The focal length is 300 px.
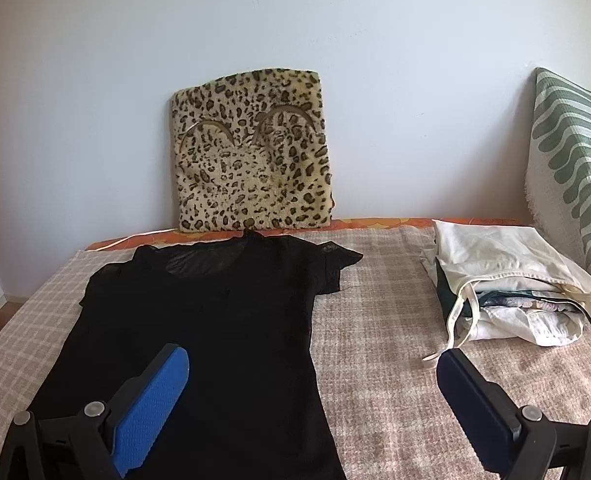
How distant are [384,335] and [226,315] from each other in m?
0.208

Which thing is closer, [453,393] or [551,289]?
[453,393]

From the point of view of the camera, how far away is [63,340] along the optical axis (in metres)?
0.376

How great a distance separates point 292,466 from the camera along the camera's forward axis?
0.661ft

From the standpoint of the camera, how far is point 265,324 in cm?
36.9

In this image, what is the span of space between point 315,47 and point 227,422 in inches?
27.91

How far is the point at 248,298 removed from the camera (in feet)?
1.384

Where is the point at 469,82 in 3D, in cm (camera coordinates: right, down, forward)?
(41.3, -39.3, 56.9)

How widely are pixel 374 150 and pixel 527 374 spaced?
1.884 feet

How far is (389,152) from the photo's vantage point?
674 millimetres

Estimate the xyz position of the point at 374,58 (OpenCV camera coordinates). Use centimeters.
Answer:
(17.3, -41.8, 58.2)

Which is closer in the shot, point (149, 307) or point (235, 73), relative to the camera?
point (149, 307)

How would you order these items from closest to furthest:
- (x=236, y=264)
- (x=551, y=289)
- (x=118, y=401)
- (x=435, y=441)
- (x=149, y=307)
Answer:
(x=118, y=401) < (x=435, y=441) < (x=551, y=289) < (x=149, y=307) < (x=236, y=264)

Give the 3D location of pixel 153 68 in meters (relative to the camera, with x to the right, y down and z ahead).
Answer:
(-0.372, -0.452, 0.629)

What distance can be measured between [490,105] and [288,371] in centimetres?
74.4

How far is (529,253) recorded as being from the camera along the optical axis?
1.141ft

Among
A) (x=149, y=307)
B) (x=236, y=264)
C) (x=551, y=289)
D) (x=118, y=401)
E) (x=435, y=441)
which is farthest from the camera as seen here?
(x=236, y=264)

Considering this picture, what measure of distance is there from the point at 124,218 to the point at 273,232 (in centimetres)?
52.0

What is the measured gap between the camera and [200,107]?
632 millimetres

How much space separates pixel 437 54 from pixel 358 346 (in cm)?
66.1

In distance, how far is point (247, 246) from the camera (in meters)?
0.573

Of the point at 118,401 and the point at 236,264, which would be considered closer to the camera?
the point at 118,401

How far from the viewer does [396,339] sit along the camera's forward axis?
0.331 metres
